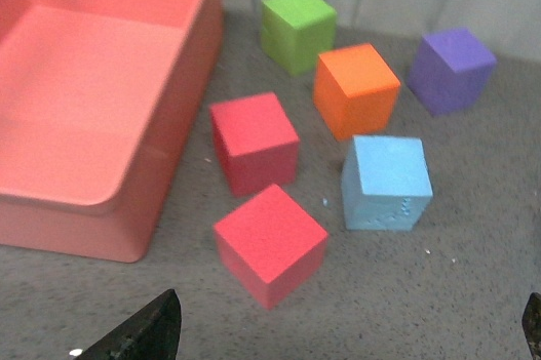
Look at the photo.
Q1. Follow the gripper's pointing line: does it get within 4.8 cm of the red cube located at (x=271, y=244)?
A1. No.

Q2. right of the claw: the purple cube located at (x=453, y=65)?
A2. Yes.

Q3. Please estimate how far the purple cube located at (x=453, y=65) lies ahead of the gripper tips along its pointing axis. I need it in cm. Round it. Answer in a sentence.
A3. The gripper's remaining advance to be level with the purple cube located at (x=453, y=65) is 36 cm.

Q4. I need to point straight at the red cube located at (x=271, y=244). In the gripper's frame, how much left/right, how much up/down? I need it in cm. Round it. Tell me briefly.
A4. Shift 4 cm to the left and 8 cm down.

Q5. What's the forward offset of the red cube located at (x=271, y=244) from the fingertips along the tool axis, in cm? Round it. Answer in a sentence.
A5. Depth-wise, along the approach, the red cube located at (x=271, y=244) lies in front of the fingers by 16 cm.

